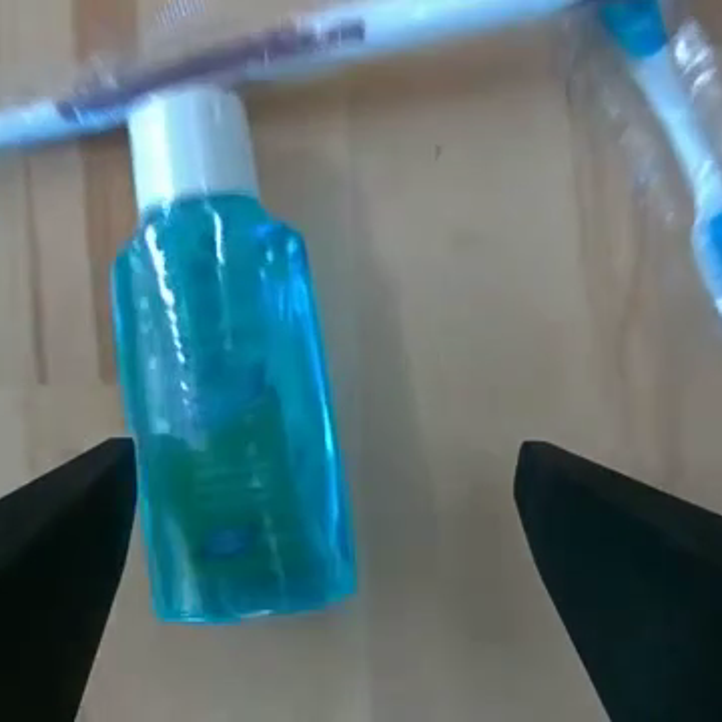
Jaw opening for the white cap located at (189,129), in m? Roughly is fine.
It measures about 0.02 meters.

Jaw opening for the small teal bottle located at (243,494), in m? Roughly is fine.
It measures about 0.03 meters.

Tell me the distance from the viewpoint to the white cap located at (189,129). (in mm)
Its depth is about 113 millimeters.

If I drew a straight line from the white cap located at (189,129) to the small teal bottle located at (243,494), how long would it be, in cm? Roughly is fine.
It's about 6 centimeters.

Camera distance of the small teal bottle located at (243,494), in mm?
About 102 millimeters from the camera.

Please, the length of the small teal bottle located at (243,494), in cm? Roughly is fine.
It's about 9 centimeters long.

